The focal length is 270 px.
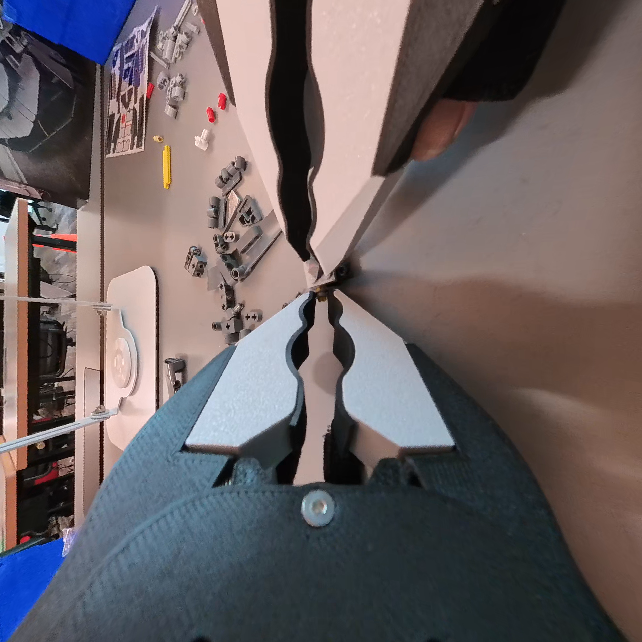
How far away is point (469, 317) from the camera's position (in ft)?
0.367

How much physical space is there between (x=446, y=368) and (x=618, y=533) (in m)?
0.069

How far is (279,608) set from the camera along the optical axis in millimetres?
39

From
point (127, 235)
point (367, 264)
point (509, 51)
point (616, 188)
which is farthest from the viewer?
point (127, 235)

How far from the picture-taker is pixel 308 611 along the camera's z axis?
38 millimetres

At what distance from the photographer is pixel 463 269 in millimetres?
113

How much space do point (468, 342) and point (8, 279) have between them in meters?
2.177

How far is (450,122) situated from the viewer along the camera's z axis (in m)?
0.076

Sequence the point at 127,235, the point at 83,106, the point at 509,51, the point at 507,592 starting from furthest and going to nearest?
the point at 83,106, the point at 127,235, the point at 509,51, the point at 507,592

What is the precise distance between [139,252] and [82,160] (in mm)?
293

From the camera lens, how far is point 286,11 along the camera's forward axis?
70 mm

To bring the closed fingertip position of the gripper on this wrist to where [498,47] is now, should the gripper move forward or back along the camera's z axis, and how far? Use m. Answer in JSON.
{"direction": "back", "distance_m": 0.088}

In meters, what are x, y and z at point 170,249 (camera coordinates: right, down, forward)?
(-0.156, -0.075, 0.280)

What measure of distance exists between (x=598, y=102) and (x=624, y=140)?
0.016 meters

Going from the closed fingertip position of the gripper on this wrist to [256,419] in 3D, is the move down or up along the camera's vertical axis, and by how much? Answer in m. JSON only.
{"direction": "down", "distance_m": 0.041}

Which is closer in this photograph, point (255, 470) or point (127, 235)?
point (255, 470)

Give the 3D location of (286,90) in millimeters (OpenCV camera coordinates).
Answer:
(-11, -74, 86)

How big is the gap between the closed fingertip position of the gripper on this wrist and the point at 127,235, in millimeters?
341

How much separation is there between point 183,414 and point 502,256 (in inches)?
4.85

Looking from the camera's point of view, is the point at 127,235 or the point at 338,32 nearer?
the point at 338,32

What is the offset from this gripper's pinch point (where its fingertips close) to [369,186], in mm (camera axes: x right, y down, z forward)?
(14, -24, -73)

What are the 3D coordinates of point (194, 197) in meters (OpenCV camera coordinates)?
(-0.118, -0.115, 0.251)

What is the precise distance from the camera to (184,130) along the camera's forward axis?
0.264 metres

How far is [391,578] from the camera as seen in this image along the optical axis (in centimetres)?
4.1

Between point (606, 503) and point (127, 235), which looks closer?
point (606, 503)

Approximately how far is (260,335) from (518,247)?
10.3 cm

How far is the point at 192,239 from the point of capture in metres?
0.252
